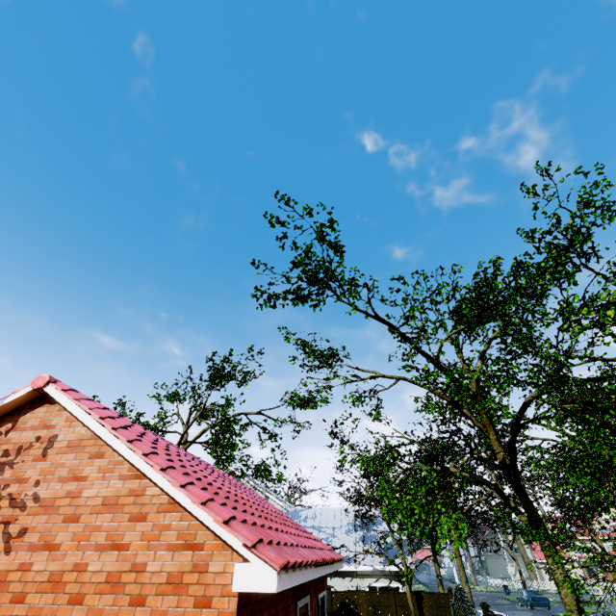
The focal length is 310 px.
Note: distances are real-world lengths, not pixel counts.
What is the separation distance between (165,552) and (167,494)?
0.81m

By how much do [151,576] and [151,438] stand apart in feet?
11.1

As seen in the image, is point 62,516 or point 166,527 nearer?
point 166,527

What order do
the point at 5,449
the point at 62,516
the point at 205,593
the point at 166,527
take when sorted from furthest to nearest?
the point at 5,449 > the point at 62,516 > the point at 166,527 > the point at 205,593

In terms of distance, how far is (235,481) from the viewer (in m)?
11.9

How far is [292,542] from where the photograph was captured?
6328 mm

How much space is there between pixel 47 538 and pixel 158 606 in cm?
241

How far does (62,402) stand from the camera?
6.45 m

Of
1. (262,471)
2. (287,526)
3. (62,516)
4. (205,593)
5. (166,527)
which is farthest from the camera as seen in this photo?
(262,471)

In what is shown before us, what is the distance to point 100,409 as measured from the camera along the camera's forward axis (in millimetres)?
6449

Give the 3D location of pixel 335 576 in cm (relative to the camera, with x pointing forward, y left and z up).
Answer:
(1859, -166, -1618)

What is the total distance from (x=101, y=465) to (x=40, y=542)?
50.8 inches

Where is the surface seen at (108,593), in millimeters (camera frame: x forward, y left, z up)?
(4559, 2956, -4224)

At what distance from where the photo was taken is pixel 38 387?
675 cm

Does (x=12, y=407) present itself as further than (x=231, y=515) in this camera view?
Yes

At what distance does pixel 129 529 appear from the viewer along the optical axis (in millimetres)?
5031

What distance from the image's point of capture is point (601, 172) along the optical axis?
981 centimetres

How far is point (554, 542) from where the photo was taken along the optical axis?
8289 mm

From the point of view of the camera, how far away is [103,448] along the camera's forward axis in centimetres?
599

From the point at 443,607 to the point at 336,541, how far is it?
677 cm

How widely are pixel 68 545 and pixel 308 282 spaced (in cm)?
892

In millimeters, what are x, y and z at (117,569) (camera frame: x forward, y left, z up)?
(4727, 2917, -4010)

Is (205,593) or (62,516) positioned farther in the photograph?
(62,516)
